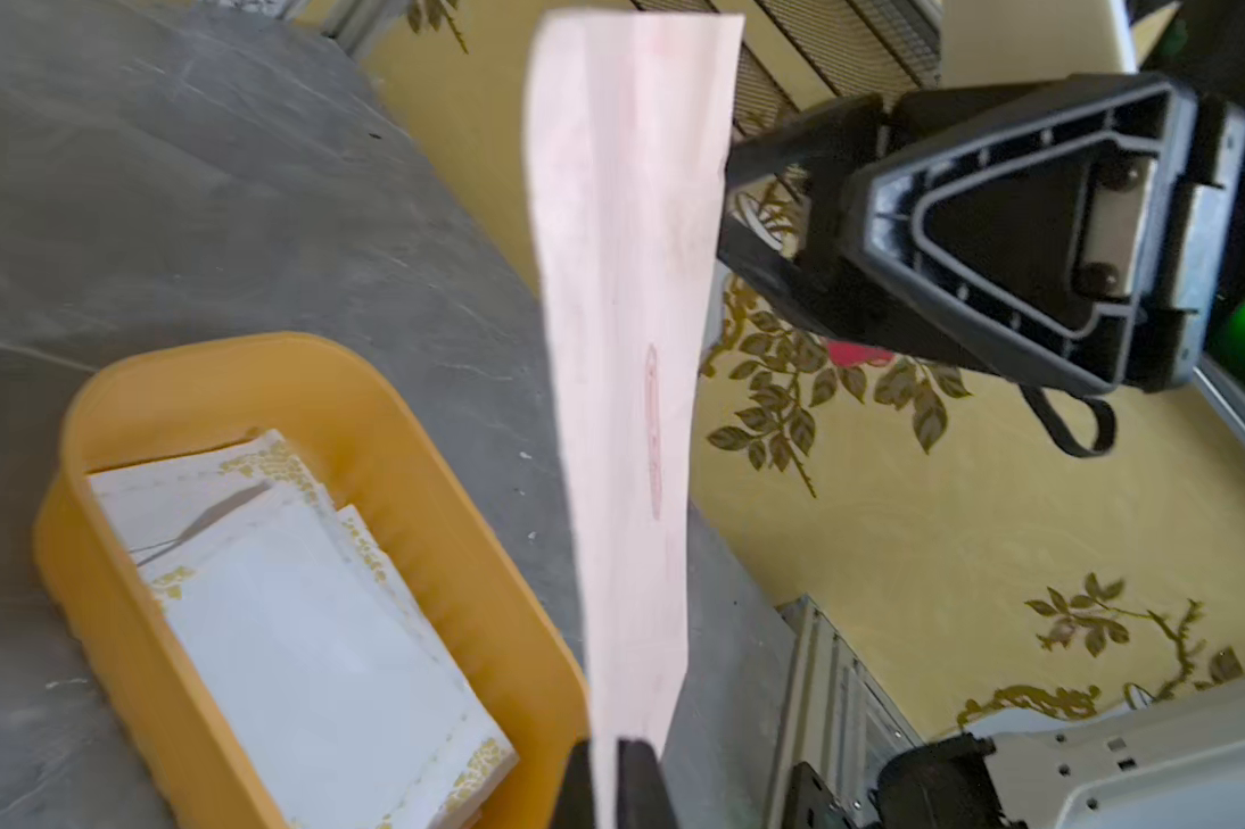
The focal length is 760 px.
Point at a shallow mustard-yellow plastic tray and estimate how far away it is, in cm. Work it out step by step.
Location: (186, 398)
Opposite edges: (145, 760), (502, 550)
Apparent size = sqrt((502 - 145)^2 + (760 - 550)^2) = 414 px
Actual size: about 16.1 cm
Depth = focal length * actual size / apparent size = 760 * 16.1 / 414 = 29.6 cm
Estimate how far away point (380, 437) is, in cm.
38.5
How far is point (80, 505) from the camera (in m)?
0.243
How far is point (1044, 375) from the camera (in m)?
0.176
